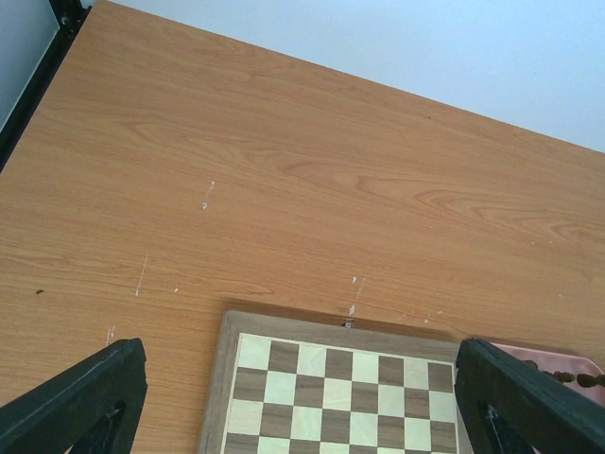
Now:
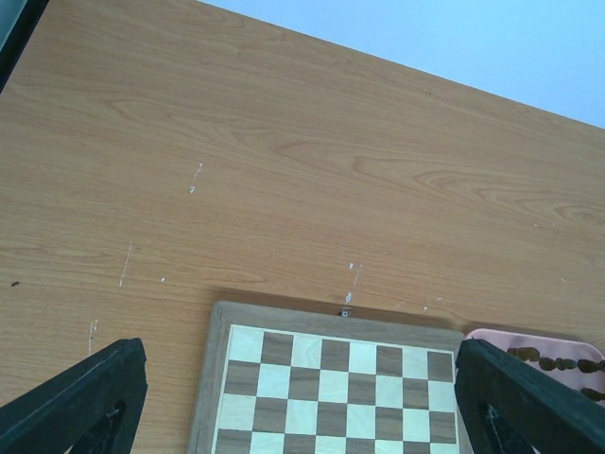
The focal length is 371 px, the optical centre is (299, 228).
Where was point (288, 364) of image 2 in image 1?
[294, 372]
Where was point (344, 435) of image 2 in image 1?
[347, 442]
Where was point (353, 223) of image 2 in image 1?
[356, 239]
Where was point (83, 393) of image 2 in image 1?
on the gripper
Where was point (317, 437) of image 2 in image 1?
[321, 443]
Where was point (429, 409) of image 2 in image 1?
[430, 418]
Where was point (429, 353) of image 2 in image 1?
[430, 364]
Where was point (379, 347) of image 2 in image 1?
[381, 357]
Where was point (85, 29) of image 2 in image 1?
[109, 59]
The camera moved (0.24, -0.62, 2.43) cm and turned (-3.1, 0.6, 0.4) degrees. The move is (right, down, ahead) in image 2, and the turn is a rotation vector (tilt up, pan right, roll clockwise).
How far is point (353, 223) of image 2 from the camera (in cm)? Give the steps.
Match in image 1: (356, 239)
Lens distortion: small
With the camera's turn undone = (356, 239) rotated by (3.1, -0.6, -0.4) degrees = (352, 219)
Shift in y = 219 − 223 = -4 px, too small to triangulate
Depth by eye ≈ 46.3 cm
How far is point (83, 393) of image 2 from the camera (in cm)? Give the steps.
Match in image 1: it moves with the camera, so can't triangulate
Depth by eye ≈ 6.9 cm
